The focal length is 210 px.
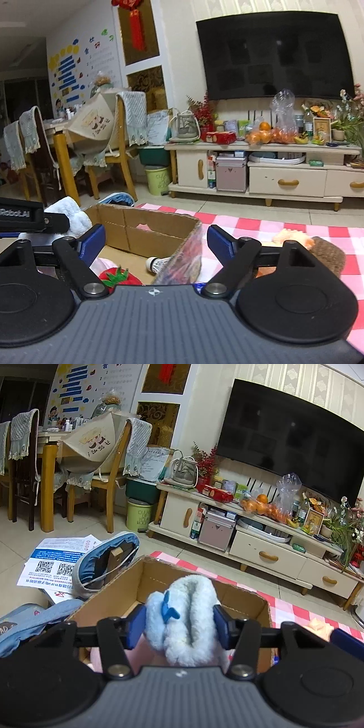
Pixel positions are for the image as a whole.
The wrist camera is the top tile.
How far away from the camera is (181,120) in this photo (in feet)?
4.886

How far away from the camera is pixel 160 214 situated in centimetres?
29.8

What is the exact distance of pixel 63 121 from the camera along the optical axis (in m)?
1.312

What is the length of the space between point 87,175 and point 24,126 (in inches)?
28.28

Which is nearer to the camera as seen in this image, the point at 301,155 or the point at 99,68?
the point at 301,155

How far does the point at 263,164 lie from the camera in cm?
118.9

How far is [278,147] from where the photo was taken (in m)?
1.122

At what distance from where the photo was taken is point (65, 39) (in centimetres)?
182.1

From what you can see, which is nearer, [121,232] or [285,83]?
[121,232]

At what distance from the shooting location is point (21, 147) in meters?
1.374

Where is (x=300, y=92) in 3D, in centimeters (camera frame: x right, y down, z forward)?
(81.7, -58.6, 113.9)

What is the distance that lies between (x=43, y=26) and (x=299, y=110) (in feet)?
10.003

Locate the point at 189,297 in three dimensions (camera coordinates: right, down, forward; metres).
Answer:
(0.003, 0.034, 0.054)

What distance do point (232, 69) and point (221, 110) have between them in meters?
0.330

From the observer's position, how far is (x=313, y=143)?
1.069 meters

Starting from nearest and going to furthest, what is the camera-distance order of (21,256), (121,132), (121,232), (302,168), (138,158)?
(21,256) → (121,232) → (302,168) → (121,132) → (138,158)

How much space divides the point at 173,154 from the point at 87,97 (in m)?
1.332

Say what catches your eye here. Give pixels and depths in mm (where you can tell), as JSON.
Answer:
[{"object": "box", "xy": [145, 227], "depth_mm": 318}, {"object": "shuttlecock", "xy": [156, 263]}, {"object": "red-and-white checked cloth", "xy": [308, 232]}, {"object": "red strawberry plush", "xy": [117, 277], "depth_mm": 179}, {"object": "brown plush", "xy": [328, 252], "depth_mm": 210}]
